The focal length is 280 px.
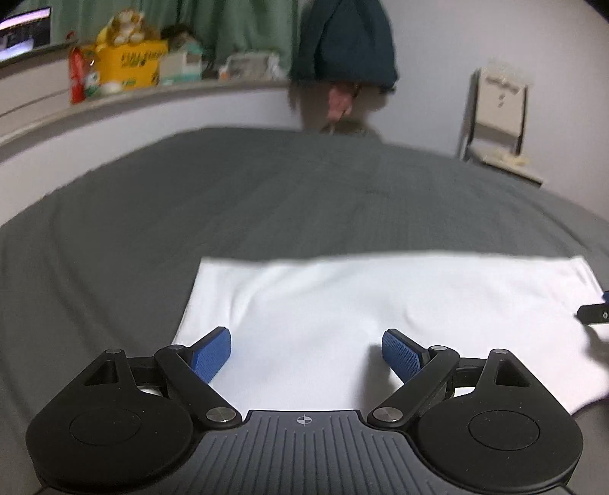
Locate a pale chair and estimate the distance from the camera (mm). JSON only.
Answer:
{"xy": [499, 126], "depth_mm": 1345}

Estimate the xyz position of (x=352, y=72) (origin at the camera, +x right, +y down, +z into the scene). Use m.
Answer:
(0.267, -1.023, 1.235)

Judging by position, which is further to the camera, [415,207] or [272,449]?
[415,207]

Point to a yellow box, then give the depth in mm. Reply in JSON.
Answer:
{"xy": [128, 65], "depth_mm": 753}

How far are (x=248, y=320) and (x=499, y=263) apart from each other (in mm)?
238

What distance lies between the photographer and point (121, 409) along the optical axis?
55 millimetres

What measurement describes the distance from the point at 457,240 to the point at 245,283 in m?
0.222

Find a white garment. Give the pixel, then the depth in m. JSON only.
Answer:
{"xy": [381, 305], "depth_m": 0.188}

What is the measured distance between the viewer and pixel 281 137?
0.606 m

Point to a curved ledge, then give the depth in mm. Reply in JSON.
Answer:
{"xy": [152, 99], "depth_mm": 609}

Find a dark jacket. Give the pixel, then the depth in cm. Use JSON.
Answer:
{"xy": [343, 42], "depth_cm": 112.6}

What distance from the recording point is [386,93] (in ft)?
4.939

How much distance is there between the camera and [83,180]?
39.2 centimetres

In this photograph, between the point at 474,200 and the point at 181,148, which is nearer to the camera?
the point at 474,200

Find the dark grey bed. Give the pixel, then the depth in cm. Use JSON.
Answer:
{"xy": [267, 198], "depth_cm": 32.2}

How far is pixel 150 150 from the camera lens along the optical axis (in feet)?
1.739

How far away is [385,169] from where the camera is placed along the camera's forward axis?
45.2 cm

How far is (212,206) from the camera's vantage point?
11.90 inches

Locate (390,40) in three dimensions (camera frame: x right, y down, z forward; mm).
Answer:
(482, -1230, 1133)

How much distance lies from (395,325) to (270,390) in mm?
89

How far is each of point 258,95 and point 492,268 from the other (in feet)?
4.159

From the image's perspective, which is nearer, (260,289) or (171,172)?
(260,289)

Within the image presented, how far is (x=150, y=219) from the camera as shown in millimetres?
275
